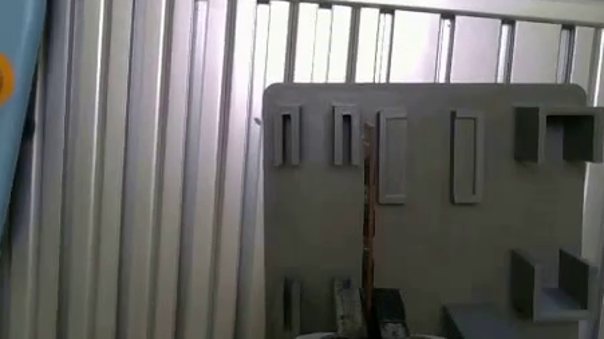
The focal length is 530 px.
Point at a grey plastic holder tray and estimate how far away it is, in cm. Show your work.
Pixel: (484, 161)
Edges: (265, 222), (580, 222)
Apparent size = 580 - 265 = 315 px
True size ~ 20.4 cm
Distance = focal length * true size / apparent size = 530 * 20.4 / 315 = 34.3 cm
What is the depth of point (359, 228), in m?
0.341
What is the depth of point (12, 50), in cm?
30.5
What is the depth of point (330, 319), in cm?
34.1
